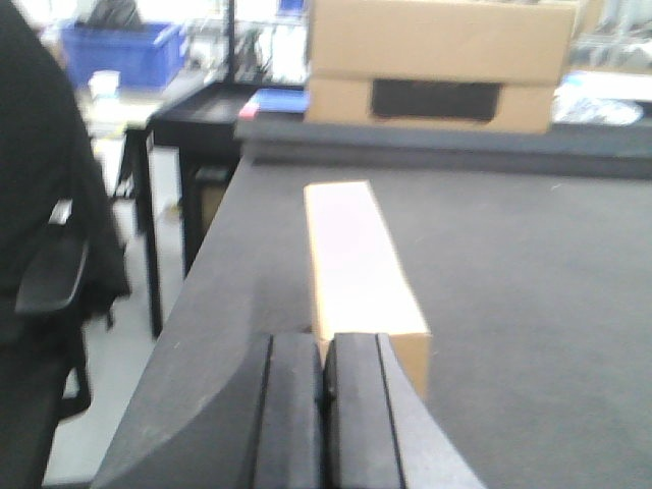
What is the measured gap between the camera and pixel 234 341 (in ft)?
1.600

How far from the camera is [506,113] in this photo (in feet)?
3.195

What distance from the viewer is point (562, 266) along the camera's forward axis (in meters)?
0.654

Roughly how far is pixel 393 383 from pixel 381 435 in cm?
1.4

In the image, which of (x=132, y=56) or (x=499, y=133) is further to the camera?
(x=132, y=56)

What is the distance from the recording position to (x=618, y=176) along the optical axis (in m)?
0.976

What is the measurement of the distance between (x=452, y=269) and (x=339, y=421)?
583 mm

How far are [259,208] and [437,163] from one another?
38.9 cm

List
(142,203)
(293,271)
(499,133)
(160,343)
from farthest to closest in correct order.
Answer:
(142,203) → (499,133) → (293,271) → (160,343)

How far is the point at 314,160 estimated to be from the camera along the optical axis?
982mm

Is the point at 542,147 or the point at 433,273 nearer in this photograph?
the point at 433,273

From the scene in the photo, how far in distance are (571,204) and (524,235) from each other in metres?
0.180

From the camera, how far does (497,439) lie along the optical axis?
392mm

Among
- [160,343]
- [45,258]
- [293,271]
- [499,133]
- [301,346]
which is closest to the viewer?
[301,346]

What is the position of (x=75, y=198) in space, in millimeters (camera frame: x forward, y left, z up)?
(978, 461, 46)

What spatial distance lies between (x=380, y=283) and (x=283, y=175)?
2.109ft

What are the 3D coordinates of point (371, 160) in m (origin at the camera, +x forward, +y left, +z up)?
(0.980, -0.111, 0.120)

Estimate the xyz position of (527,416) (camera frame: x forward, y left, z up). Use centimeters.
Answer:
(41.6, -17.5, -16.0)

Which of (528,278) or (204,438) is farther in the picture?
(528,278)

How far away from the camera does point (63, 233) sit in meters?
0.945

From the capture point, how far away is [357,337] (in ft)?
0.339

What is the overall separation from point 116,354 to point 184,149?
2.455 ft

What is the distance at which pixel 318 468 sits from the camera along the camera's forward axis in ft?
0.232
